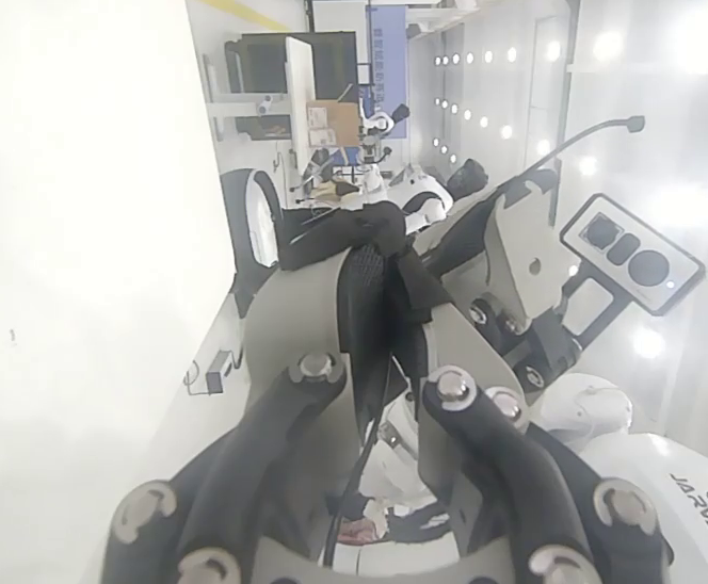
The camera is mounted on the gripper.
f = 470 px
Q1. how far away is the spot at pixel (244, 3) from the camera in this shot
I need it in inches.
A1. 138.7

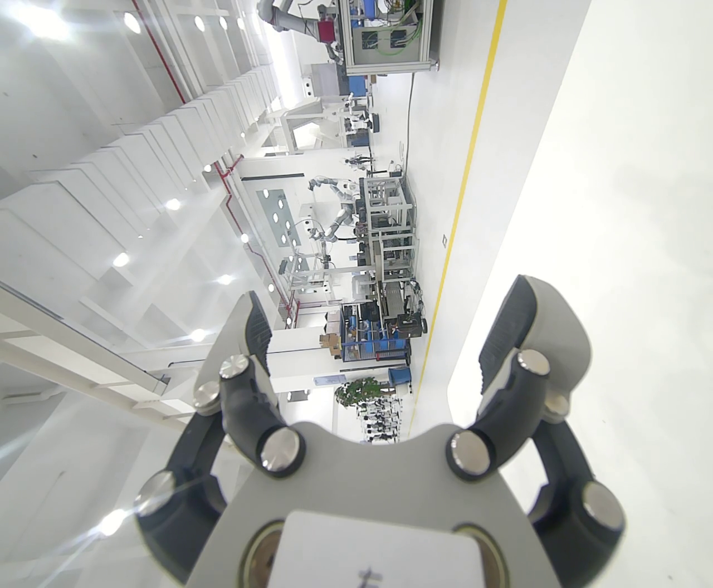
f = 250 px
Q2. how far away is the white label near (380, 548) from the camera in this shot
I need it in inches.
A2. 1.7

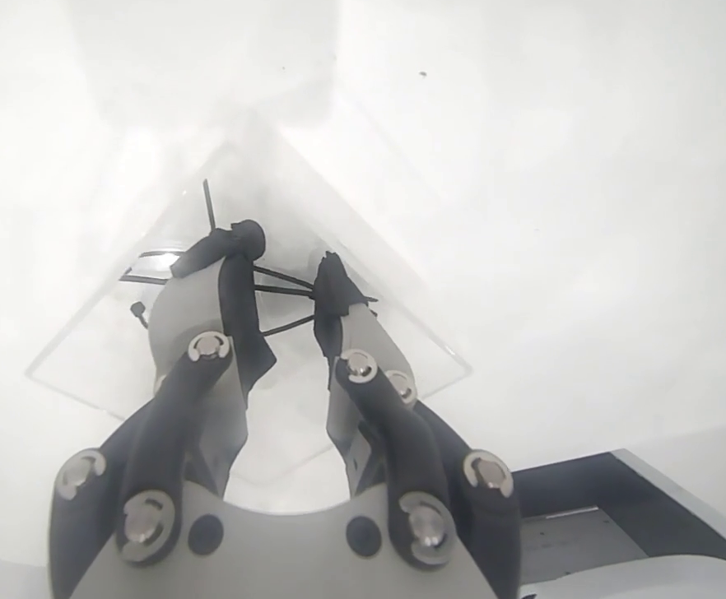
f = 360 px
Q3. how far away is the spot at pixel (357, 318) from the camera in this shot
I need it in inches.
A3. 4.4

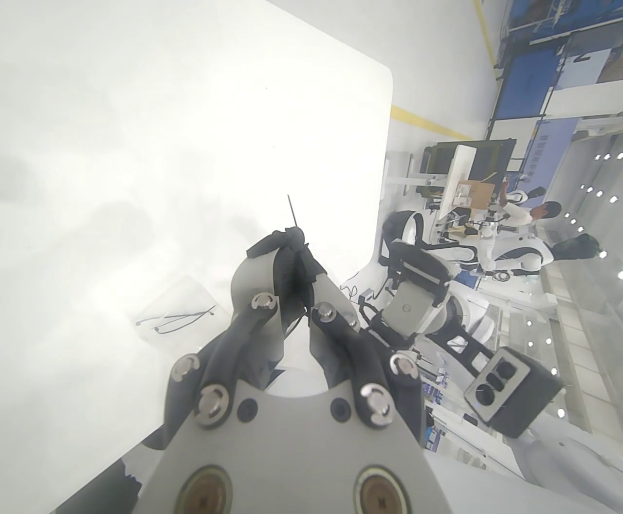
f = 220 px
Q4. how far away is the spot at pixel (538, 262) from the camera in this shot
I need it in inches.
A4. 66.2

